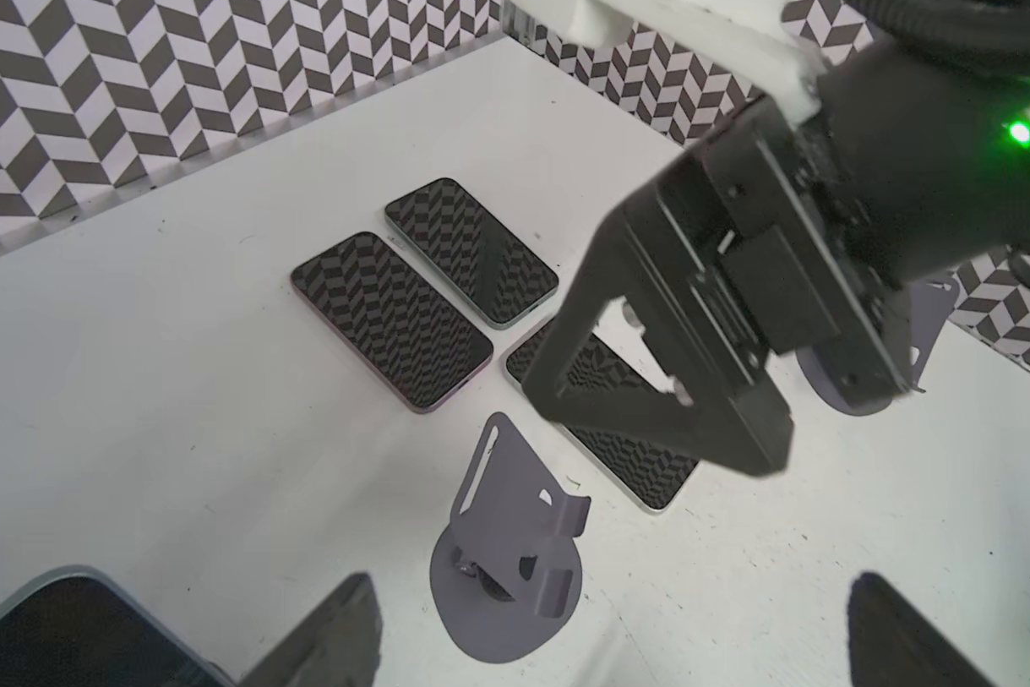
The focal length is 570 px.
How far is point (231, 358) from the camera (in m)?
0.372
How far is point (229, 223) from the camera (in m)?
0.436
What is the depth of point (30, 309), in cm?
36.3
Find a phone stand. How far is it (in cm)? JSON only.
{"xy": [504, 566], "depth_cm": 26.3}
